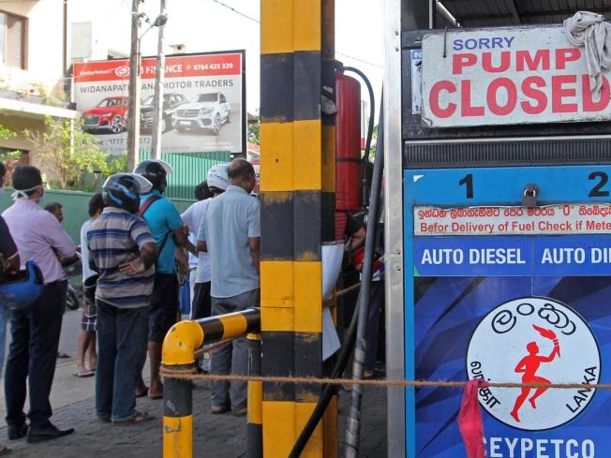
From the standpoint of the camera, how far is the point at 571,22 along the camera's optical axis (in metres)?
3.24

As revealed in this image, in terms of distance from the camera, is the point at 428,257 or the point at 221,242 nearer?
the point at 428,257

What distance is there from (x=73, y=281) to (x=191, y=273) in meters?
9.66

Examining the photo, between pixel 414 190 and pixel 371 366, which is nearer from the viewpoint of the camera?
pixel 414 190

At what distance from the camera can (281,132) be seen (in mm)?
3664

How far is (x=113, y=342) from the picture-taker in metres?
6.62

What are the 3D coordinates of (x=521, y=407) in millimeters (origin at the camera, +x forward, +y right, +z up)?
(3373, 848, -703)

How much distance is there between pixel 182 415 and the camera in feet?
10.1

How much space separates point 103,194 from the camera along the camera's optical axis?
22.1 ft

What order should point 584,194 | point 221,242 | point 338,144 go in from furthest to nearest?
point 221,242 > point 338,144 > point 584,194

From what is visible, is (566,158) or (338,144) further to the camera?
(338,144)

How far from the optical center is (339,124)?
170 inches

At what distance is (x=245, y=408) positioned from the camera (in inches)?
266

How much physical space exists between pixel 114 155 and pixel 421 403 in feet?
83.6

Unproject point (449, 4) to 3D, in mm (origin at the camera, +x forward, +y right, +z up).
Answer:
(6340, 1049, 1640)

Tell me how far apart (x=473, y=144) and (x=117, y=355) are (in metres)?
3.95

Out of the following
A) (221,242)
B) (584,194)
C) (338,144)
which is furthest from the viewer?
(221,242)

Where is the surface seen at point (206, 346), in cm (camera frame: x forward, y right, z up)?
(358, -40, -48)

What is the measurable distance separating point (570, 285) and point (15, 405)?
14.4 ft

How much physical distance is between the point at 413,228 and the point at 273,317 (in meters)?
0.73

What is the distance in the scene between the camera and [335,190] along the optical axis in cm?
392

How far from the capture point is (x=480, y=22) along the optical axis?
6.92m

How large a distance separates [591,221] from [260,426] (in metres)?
1.72
